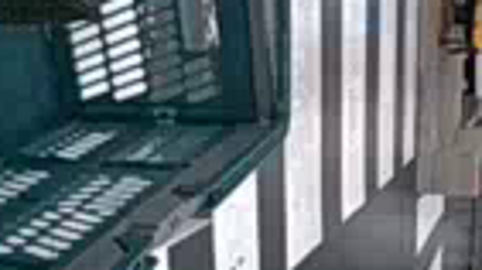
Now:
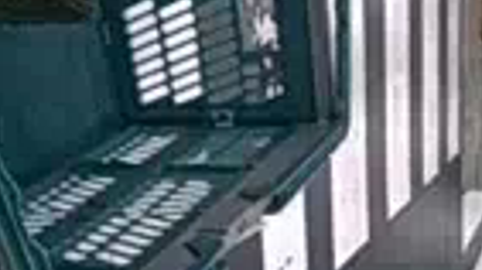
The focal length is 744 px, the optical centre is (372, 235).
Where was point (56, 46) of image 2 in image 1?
out of view
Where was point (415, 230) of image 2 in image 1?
[369, 233]
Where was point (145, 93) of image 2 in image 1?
[85, 89]
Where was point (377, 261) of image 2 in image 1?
[330, 263]
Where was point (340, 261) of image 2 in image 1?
[292, 263]
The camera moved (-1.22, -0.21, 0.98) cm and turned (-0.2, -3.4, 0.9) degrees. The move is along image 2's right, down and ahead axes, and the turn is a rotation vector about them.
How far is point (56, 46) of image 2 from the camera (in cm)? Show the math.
In image 1: out of view, so can't triangulate
Depth ≈ 42.8 cm
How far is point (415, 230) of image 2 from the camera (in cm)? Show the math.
In image 1: (369, 233)
Lens distortion: small
Corrected for the turn = (369, 233) rotated by (0.2, 3.4, -0.9) degrees = (413, 230)
Disparity in x = 413 − 415 = -2 px, too small to triangulate
Depth ≈ 491.8 cm
